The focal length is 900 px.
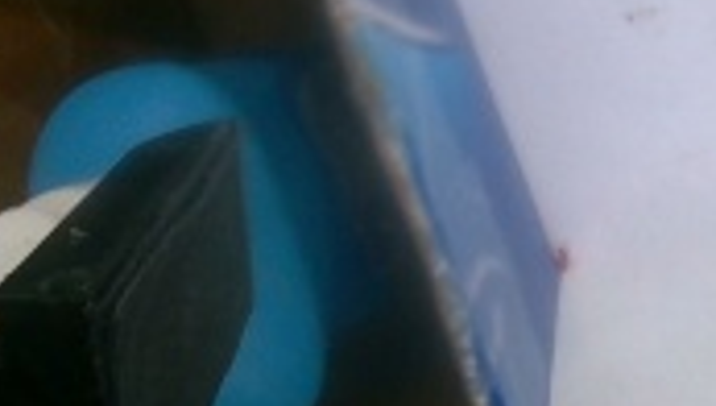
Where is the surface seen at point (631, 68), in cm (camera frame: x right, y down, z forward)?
(9.8, -4.8, 31.0)

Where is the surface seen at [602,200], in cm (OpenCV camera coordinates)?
(9.0, -0.1, 32.4)

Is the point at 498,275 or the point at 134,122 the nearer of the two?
the point at 134,122

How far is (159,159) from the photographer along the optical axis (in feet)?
0.305

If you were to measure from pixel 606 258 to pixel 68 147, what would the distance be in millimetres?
213

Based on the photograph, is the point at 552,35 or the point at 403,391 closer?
the point at 403,391

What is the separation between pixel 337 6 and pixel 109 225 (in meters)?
0.088

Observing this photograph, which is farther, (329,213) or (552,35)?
(552,35)

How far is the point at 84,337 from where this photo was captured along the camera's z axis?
0.070 metres

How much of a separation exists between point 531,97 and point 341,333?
6.02 inches

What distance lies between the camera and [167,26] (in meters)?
0.311

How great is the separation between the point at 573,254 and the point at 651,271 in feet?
0.097

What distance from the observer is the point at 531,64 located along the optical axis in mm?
317

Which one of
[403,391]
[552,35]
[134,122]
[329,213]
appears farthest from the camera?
[552,35]

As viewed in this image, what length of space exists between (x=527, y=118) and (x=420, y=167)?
0.540 ft

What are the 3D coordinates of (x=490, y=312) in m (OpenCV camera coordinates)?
(0.028, 0.023, 0.189)

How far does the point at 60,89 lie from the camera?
0.245 m

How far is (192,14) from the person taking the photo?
1.087ft

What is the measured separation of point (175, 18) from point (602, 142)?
158 millimetres

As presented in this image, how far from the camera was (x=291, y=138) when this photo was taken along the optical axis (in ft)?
0.630

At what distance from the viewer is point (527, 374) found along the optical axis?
205 millimetres

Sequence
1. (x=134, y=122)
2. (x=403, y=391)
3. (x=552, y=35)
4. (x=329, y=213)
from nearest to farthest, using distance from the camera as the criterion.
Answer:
1. (x=134, y=122)
2. (x=329, y=213)
3. (x=403, y=391)
4. (x=552, y=35)

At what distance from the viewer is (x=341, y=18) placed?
0.159m
